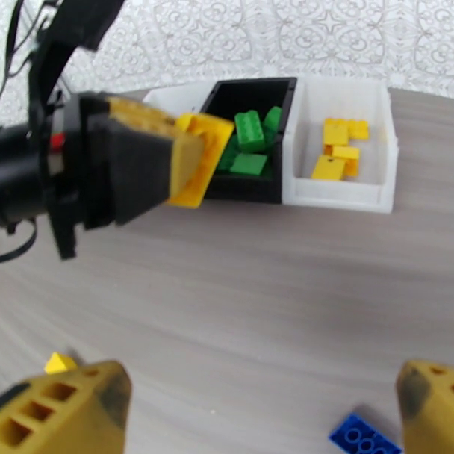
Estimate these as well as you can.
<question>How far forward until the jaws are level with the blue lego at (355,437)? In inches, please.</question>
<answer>1.9</answer>
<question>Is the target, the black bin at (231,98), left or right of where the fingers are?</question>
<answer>left</answer>
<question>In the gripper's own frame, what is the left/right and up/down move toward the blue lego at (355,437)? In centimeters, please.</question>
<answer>right by 7.4, then down by 17.0</answer>
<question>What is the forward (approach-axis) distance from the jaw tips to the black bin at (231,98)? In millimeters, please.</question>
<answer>409</answer>
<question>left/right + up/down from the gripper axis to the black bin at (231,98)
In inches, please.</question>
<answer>left by 2.1, then up by 2.3</answer>
